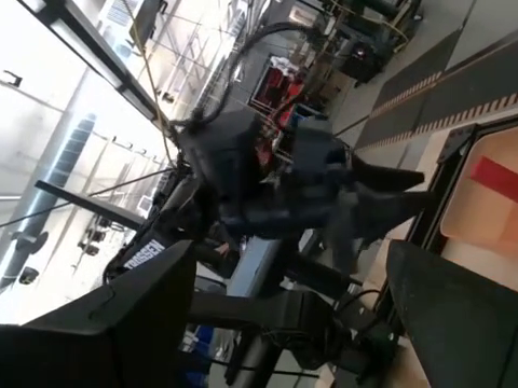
Prompt: Quick check: fingertips to the red block seen at column 490, row 174, along the approach axis, how far?
Response: 0.25 m along the approach axis.

Prompt: I need to center on the red block seen at column 490, row 174. Shift left or right?
Response: Right, that's it.

